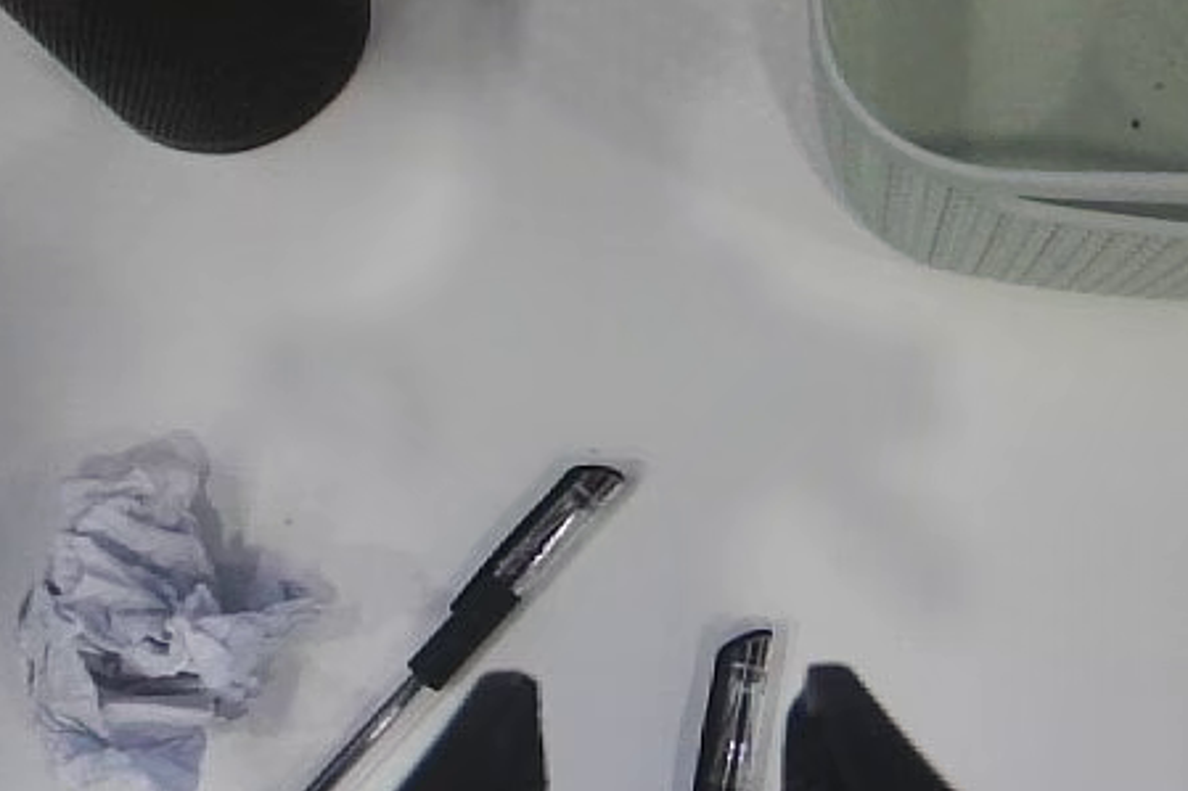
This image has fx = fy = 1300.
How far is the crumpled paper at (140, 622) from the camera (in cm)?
30.5
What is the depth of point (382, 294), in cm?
33.7
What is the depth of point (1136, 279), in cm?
29.0
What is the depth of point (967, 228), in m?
0.264
